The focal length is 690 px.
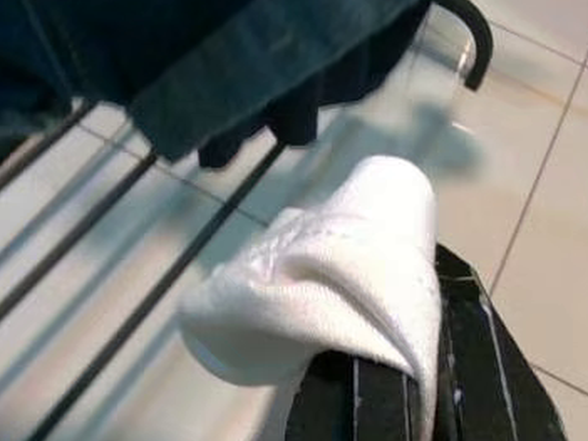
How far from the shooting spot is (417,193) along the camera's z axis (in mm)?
94

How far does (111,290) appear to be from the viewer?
2.847 feet

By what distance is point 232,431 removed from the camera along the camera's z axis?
2.661 ft

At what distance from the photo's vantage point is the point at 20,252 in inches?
34.46

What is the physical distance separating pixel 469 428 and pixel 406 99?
1.035 metres

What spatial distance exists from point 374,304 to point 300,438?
0.60 inches

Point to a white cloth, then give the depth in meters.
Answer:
(327, 282), 0.075 meters

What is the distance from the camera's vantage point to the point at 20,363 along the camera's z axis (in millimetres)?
813

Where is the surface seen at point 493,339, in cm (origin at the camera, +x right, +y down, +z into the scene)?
(2.3, 1.4, 7.7)

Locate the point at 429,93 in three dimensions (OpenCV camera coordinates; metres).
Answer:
(0.219, -0.205, 1.077)

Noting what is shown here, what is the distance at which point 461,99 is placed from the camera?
1.077 metres

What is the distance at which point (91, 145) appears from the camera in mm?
964

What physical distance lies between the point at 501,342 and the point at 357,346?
1.8 cm

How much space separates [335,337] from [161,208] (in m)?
0.879

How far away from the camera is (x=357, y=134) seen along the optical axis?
1011 millimetres
